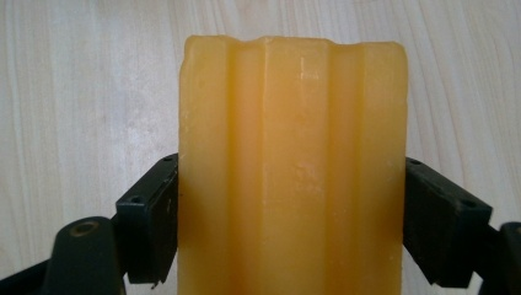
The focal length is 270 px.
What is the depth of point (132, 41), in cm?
18.5
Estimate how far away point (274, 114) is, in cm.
7.5
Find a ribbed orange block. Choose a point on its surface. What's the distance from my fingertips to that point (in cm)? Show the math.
Where the fingertips would meet: at (281, 162), depth: about 11.2 cm
Ribbed orange block: at (294, 102), depth: about 7.5 cm
Forward = object depth - fingertip depth = 7.5 - 11.2 = -3.7 cm
Right of the fingertips: about 0.1 cm
Down from the fingertips: about -1.9 cm
Total distance = sqrt(forward^2 + right^2 + down^2) = sqrt((-3.7)^2 + 0.1^2 + (-1.9)^2) = 4.2 cm
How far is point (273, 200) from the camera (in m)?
0.075
